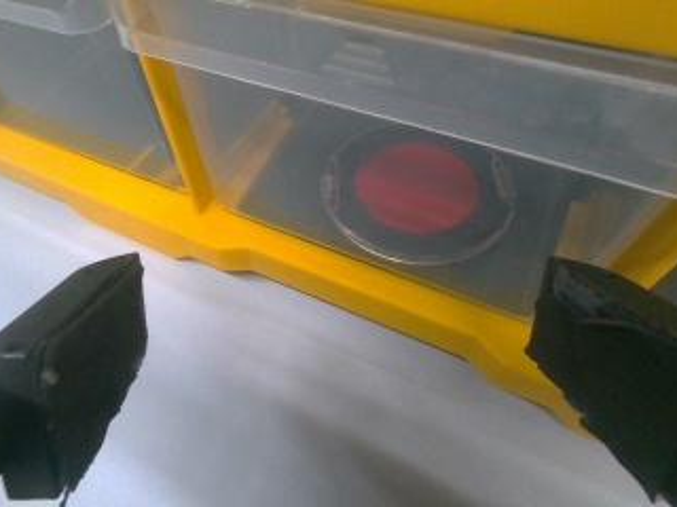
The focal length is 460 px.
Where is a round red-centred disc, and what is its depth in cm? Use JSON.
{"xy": [415, 189], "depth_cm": 10.7}
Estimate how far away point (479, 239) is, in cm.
11.0
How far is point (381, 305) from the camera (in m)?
0.14
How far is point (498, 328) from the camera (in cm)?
12.9
